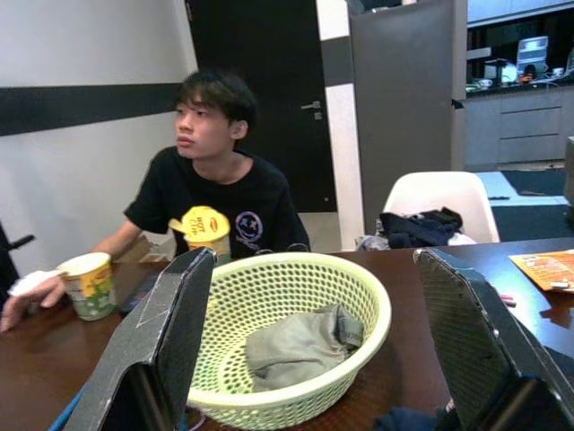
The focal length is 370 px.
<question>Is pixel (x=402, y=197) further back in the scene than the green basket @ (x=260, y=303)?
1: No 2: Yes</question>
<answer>2</answer>
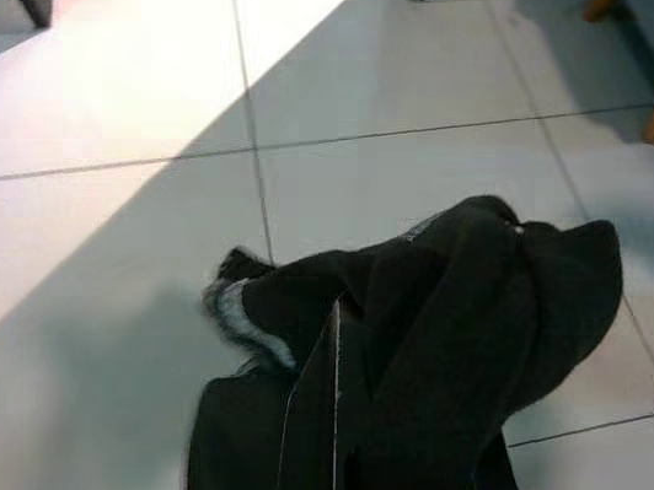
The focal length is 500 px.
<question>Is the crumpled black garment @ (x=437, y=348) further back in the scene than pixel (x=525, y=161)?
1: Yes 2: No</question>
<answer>2</answer>
